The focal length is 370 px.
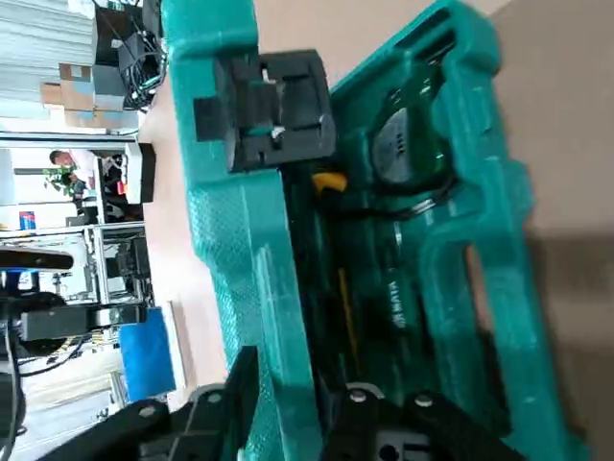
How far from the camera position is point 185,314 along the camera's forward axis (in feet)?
2.944

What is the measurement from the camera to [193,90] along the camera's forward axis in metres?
0.143

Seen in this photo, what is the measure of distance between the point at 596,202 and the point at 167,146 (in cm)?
87.6

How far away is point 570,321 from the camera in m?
0.189

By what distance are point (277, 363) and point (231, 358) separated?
2.3 centimetres

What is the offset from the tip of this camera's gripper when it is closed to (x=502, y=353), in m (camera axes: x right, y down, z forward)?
(0.100, 0.003, 0.018)

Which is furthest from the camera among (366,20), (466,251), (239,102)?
(366,20)

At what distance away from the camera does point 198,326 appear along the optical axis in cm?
81.2

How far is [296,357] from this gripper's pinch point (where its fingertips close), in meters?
0.019

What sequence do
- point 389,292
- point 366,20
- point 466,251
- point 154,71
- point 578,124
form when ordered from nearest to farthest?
point 578,124, point 466,251, point 389,292, point 366,20, point 154,71

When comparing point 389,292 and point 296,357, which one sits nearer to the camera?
point 296,357

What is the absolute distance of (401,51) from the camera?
8.45 inches

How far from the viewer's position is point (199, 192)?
144 mm

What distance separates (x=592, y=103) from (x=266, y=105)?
15.2 centimetres

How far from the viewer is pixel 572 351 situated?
18.9cm

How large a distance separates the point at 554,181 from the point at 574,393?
4.31 inches

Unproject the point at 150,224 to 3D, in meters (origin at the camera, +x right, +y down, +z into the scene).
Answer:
(-0.510, -0.026, 1.195)

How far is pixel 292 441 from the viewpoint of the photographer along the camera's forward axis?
13.8 cm

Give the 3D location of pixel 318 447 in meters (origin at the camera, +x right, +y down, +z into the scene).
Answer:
(0.004, 0.081, 0.139)

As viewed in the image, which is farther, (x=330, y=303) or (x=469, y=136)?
(x=330, y=303)

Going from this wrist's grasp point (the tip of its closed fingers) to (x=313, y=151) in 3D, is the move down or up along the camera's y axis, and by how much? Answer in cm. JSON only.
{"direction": "up", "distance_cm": 8.5}

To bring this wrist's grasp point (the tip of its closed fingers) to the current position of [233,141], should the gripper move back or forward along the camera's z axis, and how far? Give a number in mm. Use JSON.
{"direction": "back", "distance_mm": 23}

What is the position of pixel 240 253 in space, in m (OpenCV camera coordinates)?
(-0.026, 0.008, 0.145)

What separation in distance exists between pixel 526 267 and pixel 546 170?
0.056 metres

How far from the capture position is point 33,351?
0.422 metres

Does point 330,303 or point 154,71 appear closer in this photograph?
point 330,303

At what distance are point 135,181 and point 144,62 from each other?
314 millimetres
